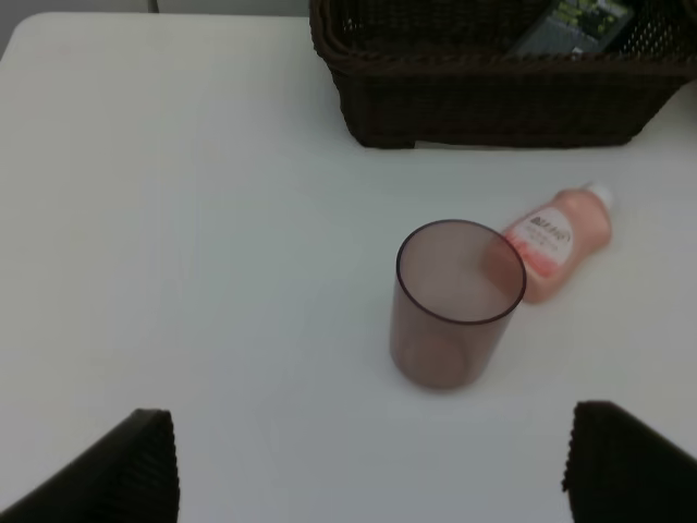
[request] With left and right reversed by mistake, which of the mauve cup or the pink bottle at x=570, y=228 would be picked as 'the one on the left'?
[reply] the pink bottle
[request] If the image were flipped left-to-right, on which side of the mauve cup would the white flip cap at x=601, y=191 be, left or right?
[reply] left
